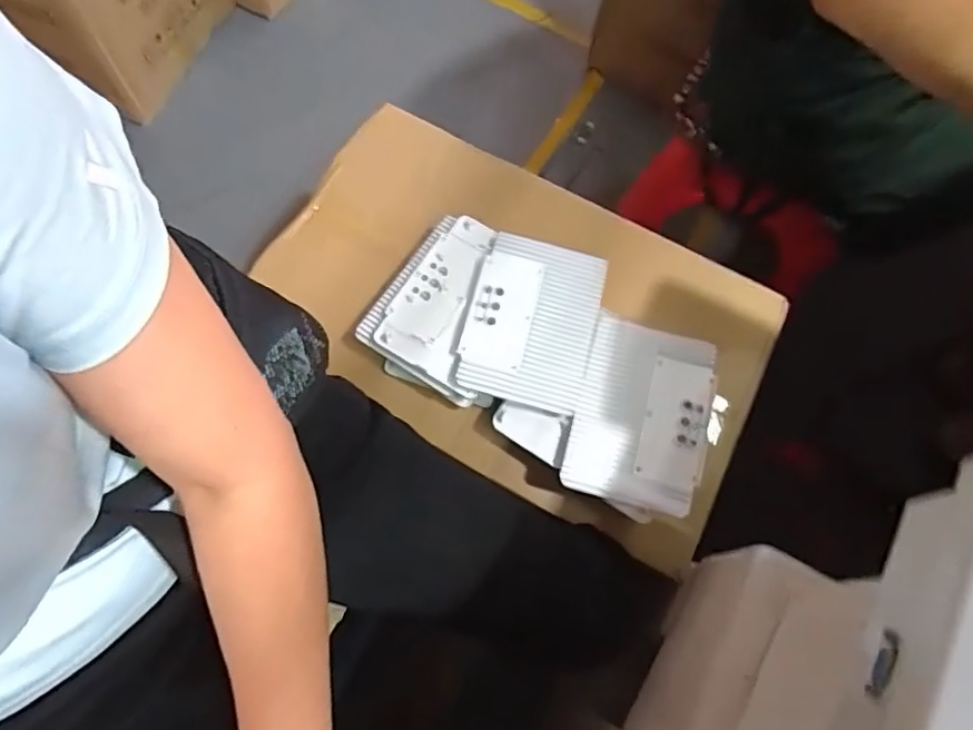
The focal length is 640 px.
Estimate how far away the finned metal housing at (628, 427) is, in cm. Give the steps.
Edge pixels: (668, 333), (624, 505)
Actual span ≈ 18.4 cm
Span in the image = √((668 − 624)² + (505 − 333)²) = 178 px
Distance = focal length × actual span / span in the image = 640 × 18.4 / 178 = 66.2 cm
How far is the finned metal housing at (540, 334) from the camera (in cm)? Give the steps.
Edge pixels: (552, 244), (510, 401)
Actual span ≈ 17.6 cm
Span in the image = √((552 − 510)² + (401 − 244)²) = 163 px
Distance = focal length × actual span / span in the image = 640 × 17.6 / 163 = 69.1 cm
